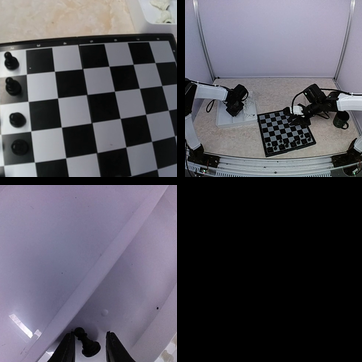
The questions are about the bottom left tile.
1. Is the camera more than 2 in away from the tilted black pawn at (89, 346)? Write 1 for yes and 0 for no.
1
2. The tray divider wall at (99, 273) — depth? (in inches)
3.8 in
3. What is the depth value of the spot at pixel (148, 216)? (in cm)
10.2 cm
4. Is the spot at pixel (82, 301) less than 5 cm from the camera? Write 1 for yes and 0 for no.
0
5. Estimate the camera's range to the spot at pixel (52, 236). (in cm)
8.7 cm
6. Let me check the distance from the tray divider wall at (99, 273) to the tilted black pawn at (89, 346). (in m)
0.056 m
